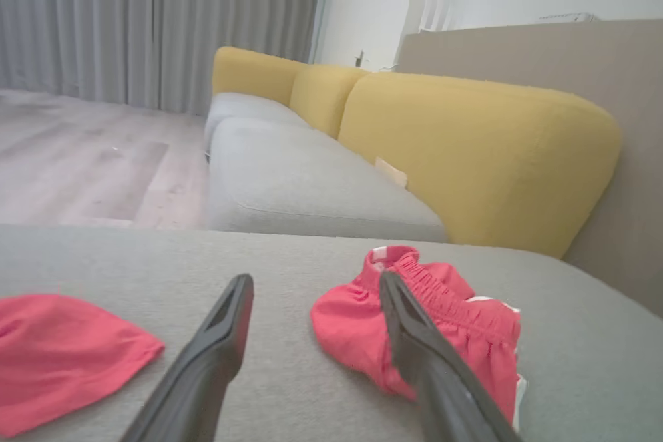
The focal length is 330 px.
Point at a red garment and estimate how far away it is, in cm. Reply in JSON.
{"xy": [7, 361], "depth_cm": 17.7}
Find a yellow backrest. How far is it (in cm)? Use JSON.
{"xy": [503, 149], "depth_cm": 73.1}
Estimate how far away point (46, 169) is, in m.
1.44
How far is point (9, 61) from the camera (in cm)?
280.3
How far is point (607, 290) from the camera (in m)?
0.55
